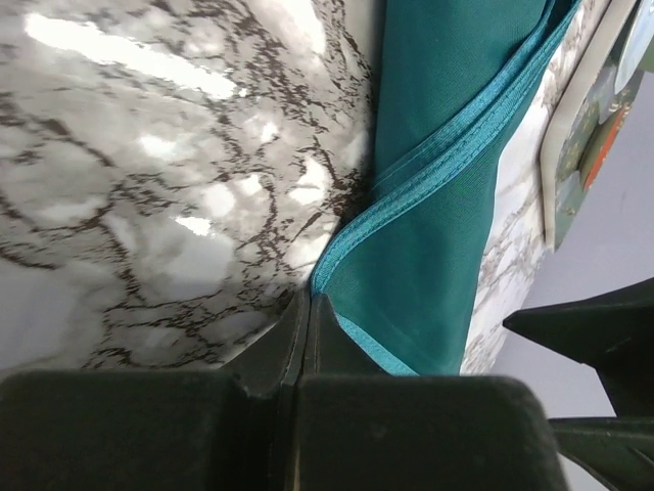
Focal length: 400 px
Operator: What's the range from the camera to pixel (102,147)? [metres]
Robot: About 0.076 m.
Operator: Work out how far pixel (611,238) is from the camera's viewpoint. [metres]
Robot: About 0.732 m.
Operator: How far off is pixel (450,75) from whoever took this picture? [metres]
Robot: About 0.119 m.
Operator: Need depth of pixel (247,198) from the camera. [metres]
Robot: About 0.111 m.
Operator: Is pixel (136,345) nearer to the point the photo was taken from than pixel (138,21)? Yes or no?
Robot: No.
